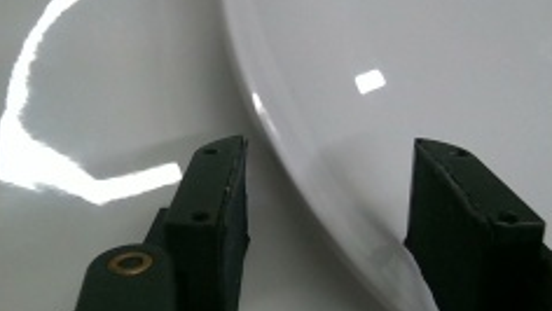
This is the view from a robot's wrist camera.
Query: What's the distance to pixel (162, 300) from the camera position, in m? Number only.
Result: 0.060
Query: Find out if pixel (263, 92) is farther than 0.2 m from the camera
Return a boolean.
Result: False
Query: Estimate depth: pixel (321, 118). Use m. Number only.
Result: 0.130
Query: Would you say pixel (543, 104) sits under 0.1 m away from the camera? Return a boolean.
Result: False
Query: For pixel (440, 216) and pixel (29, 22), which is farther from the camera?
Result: pixel (29, 22)
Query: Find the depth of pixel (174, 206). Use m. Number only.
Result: 0.073
